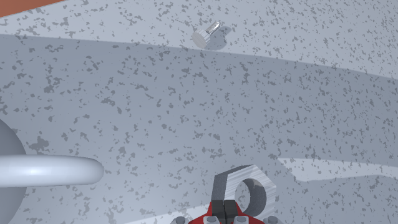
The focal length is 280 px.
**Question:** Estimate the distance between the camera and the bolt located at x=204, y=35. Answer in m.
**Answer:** 0.209

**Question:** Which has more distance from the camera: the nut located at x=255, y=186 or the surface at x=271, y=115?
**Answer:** surface at x=271, y=115

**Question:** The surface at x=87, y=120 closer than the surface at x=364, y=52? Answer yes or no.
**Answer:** Yes

